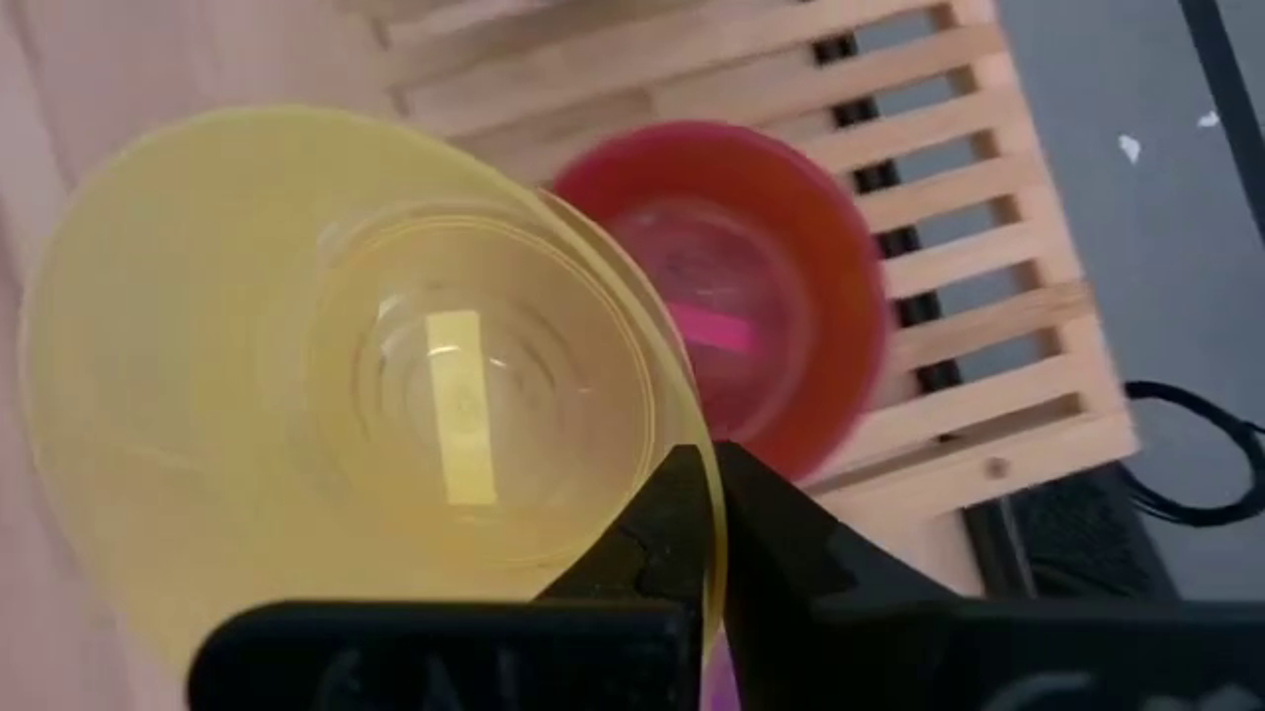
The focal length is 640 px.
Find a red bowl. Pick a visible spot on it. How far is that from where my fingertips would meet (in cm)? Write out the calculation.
Where the fingertips would meet: pixel (696, 468), depth ≈ 10.9 cm
Red bowl: pixel (761, 277), depth ≈ 22.9 cm
Ahead = object depth - fingertip depth = 22.9 - 10.9 = 12.0 cm
Right of the fingertips ≈ 3.5 cm
Down from the fingertips ≈ -4.8 cm
Distance = √(ahead² + right² + down²) = √(12.0² + 3.5² + (-4.8)²) = 13.4 cm
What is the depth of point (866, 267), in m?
0.195
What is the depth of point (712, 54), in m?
0.248
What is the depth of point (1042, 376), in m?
0.244
